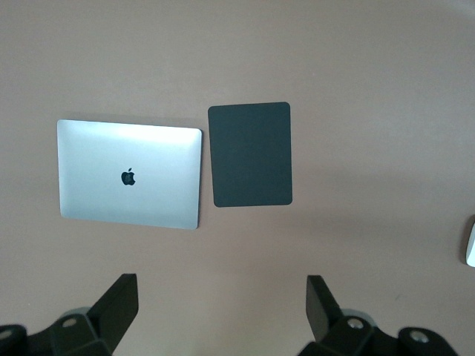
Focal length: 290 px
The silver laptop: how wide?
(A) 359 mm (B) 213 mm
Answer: (B) 213 mm
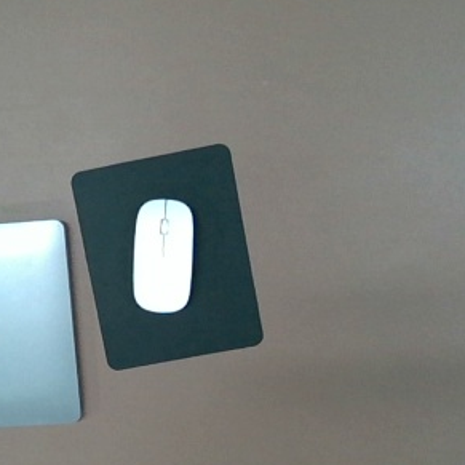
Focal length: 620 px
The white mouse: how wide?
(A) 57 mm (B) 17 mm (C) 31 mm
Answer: (A) 57 mm
